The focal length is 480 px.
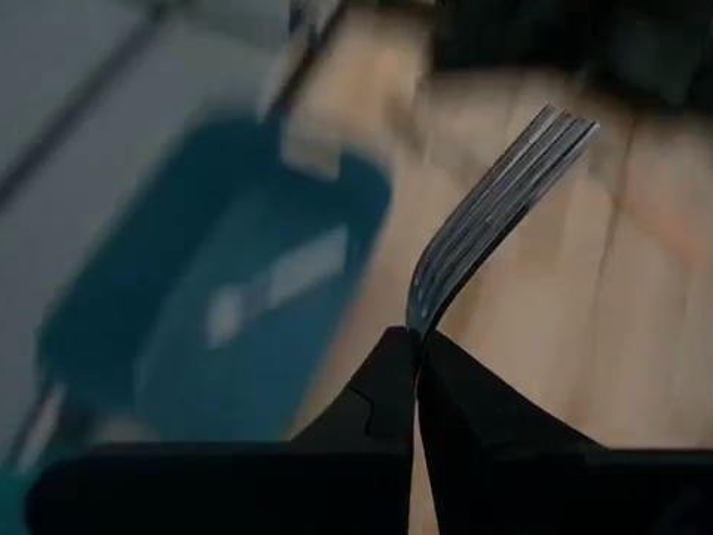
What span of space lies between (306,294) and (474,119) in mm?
295

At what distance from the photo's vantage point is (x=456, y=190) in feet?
1.729

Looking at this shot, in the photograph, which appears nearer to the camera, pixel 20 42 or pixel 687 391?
pixel 687 391

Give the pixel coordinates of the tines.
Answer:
[418,309]

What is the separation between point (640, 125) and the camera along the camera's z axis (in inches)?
22.44

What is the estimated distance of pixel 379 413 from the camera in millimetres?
66

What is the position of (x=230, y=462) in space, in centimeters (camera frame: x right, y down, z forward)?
(-0.9, 1.4, 3.5)

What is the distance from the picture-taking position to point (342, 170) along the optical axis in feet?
1.440

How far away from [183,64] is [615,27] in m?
1.799

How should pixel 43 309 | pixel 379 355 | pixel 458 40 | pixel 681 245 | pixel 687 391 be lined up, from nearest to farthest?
pixel 379 355 < pixel 458 40 < pixel 687 391 < pixel 681 245 < pixel 43 309

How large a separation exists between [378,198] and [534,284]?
7.43 inches

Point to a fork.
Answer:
[502,187]

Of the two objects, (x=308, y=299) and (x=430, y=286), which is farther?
(x=308, y=299)

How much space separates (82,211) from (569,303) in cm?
145.5

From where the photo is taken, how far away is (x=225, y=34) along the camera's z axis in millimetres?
1813

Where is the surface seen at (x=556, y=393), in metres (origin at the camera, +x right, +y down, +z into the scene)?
(0.186, 0.116, 0.435)

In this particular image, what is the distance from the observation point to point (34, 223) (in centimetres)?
145.6

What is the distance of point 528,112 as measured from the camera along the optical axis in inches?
22.74

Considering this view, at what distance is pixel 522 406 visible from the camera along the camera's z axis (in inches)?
2.68
